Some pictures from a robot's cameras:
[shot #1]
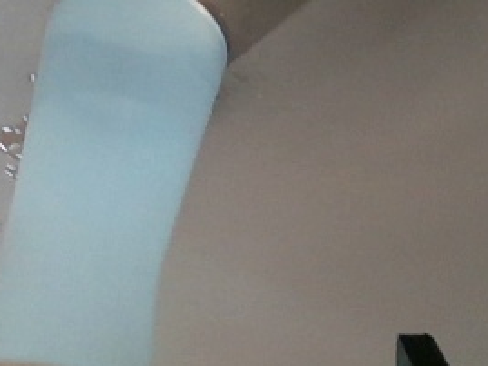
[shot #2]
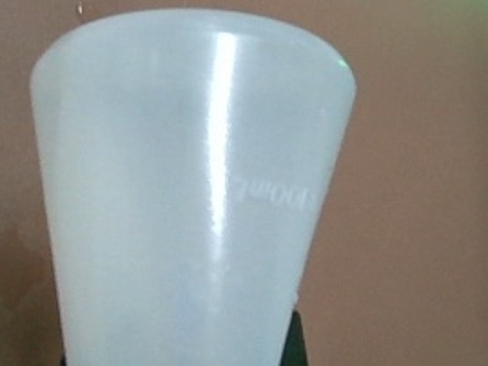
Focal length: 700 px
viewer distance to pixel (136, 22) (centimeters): 12.3
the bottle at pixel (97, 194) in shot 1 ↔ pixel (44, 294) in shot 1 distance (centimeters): 3.3
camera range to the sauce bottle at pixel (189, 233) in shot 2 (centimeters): 12.0
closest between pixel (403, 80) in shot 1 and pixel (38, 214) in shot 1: pixel (38, 214) in shot 1
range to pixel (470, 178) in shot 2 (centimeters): 44.2
